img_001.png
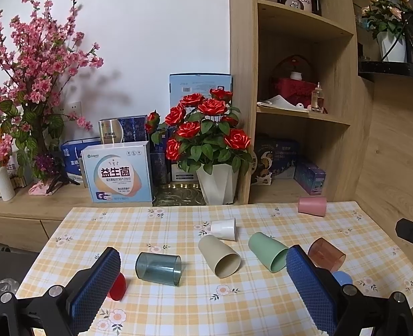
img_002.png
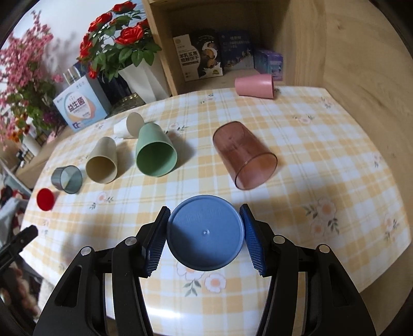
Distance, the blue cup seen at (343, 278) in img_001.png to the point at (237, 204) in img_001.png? 47.7 centimeters.
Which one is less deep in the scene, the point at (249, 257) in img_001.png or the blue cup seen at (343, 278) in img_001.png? The blue cup seen at (343, 278) in img_001.png.
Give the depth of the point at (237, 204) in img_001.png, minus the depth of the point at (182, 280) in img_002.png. 56.5 centimeters.
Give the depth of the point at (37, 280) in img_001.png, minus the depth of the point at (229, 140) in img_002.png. 12.0 centimeters.
